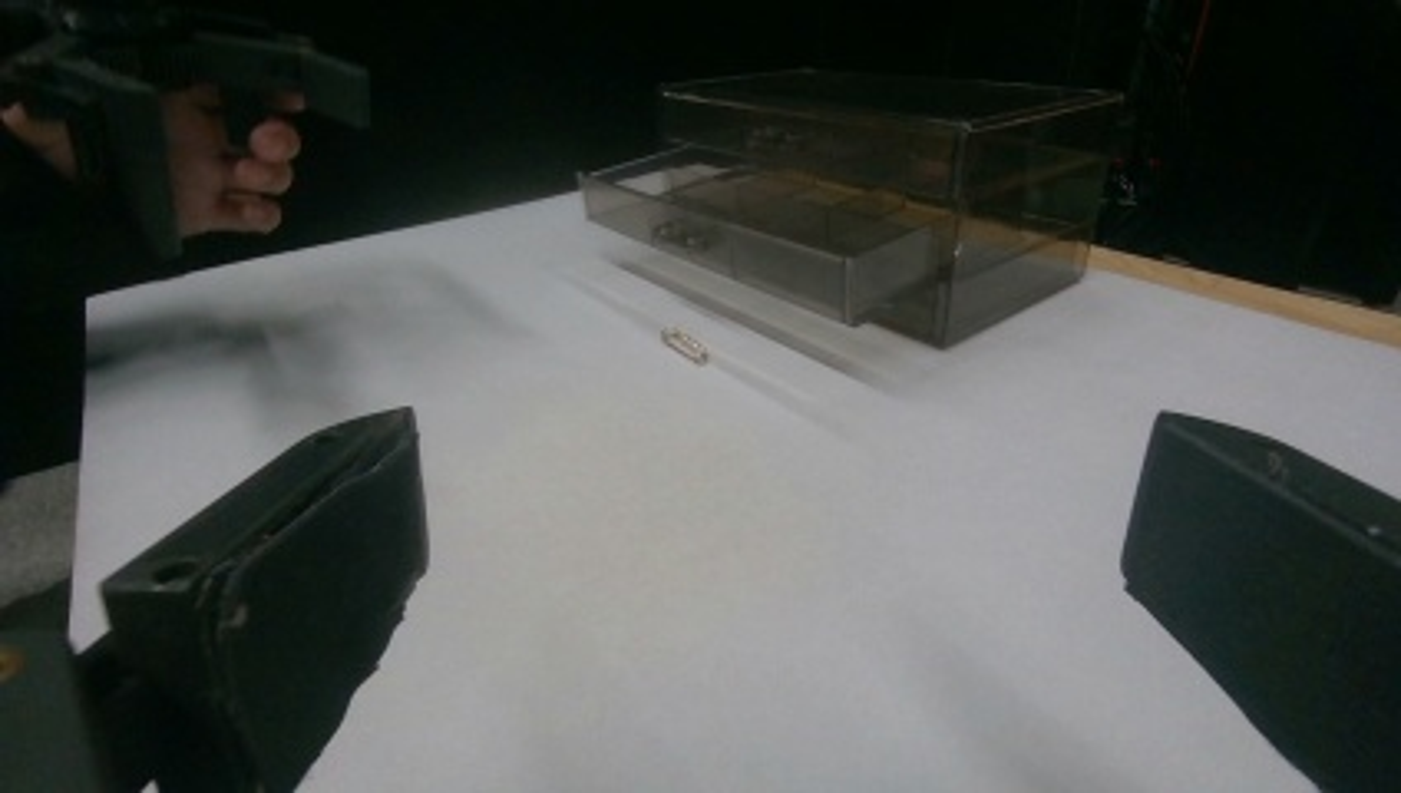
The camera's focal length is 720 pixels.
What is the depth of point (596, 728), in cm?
18.2
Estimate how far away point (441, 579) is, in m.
0.23
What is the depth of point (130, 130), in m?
0.24
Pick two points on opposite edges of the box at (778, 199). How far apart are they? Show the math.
Actual span: about 29.4 cm
Opposite edges: (579, 184), (1093, 223)
Span in the image = sqrt((1093 - 579)^2 + (223 - 184)^2) = 515 px
